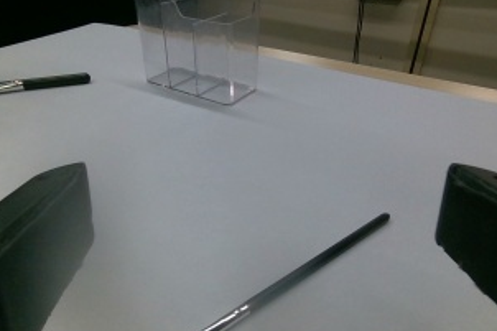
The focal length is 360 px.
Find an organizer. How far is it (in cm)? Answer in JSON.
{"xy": [199, 23], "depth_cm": 34.5}
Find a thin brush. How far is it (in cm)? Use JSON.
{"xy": [305, 270], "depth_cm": 19.8}
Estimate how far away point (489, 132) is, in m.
0.324
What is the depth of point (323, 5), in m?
1.462
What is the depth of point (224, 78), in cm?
36.0
